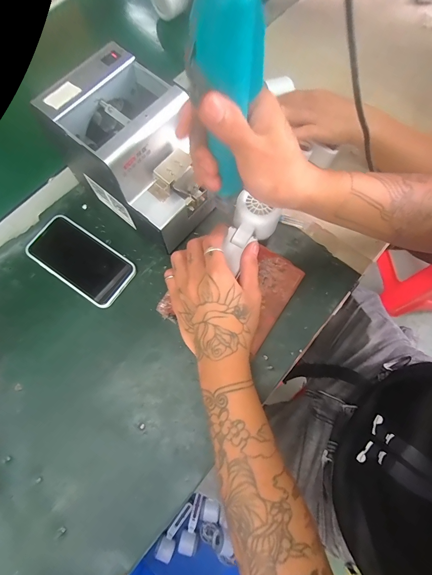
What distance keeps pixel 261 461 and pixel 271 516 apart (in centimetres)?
4.3

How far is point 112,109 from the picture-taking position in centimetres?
33.7

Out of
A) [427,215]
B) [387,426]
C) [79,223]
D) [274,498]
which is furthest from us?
[79,223]

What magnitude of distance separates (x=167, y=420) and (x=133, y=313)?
142 millimetres

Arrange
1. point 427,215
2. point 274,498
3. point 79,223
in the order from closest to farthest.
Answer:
point 274,498, point 427,215, point 79,223

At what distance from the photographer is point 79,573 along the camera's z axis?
1.043 feet

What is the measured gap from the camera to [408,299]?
1042mm

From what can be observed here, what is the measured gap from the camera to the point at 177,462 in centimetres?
35.3

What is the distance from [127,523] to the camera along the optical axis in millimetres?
331

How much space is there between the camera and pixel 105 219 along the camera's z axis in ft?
1.463

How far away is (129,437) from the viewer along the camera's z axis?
1.181 ft

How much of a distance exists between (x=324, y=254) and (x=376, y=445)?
245 mm

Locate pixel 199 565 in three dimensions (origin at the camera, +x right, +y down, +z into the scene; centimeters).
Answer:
(-5.0, 83.2, 90.2)

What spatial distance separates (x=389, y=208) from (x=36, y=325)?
440 mm

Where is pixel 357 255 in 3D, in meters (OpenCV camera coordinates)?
(0.198, -0.045, 0.421)

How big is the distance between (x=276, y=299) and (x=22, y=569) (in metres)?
0.400

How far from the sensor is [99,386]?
1.223 ft

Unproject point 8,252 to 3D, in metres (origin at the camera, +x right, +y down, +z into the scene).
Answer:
(-0.291, -0.050, 0.423)

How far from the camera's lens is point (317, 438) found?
0.479m

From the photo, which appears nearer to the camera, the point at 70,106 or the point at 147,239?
the point at 70,106

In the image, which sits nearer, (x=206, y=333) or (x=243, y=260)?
(x=206, y=333)

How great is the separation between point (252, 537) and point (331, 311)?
0.264m

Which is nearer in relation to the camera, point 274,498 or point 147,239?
point 274,498
